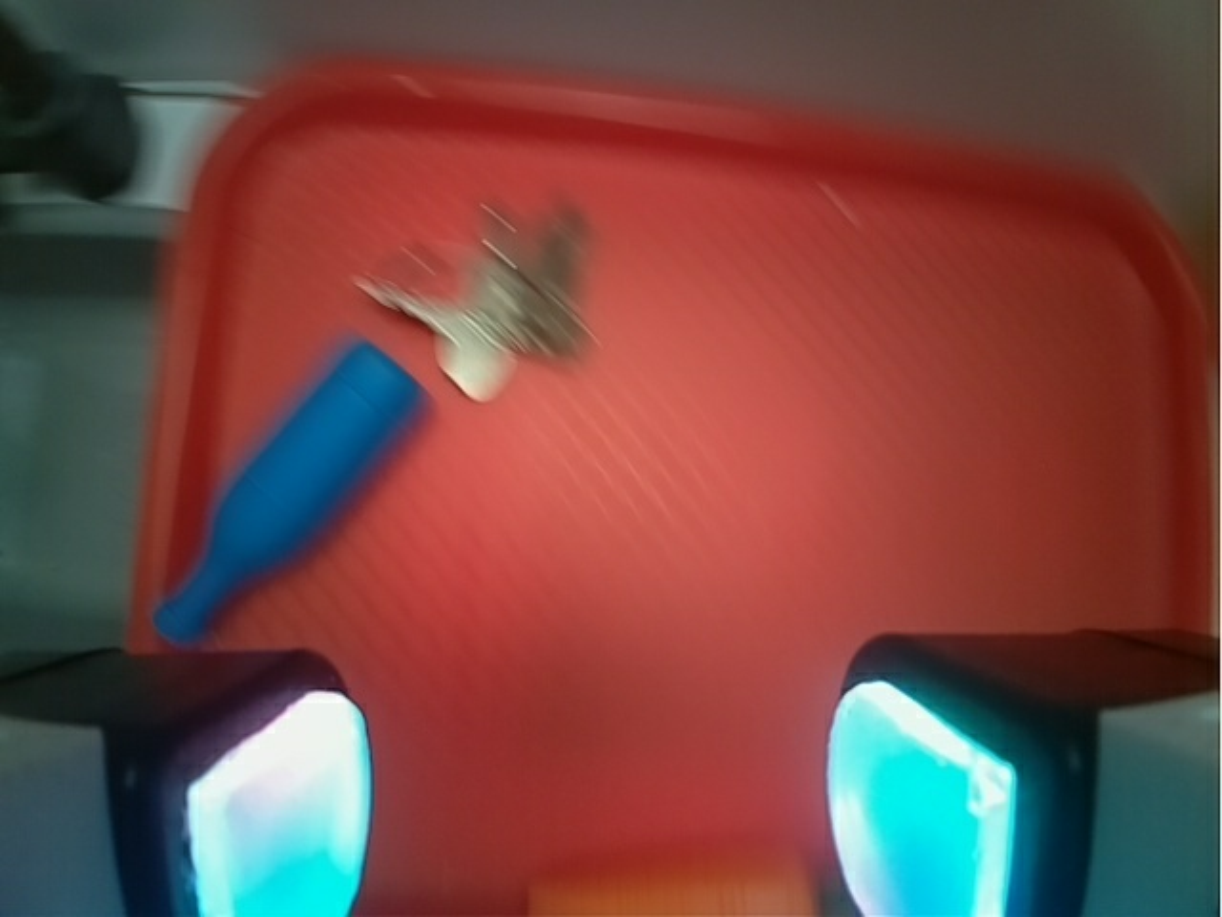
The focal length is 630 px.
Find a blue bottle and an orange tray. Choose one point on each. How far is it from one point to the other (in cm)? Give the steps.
Blue bottle: pixel (363, 409), depth: about 21.5 cm
Orange tray: pixel (888, 390), depth: about 26.3 cm
Difference across the image: about 20.5 cm
Depth difference = 26.3 - 21.5 = 4.8 cm
Distance = sqrt(difference across the image^2 + depth difference^2) = sqrt(20.5^2 + 4.8^2) = 21.1 cm
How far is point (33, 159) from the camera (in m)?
0.22
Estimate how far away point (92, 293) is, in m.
0.24
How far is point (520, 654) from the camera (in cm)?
23.6
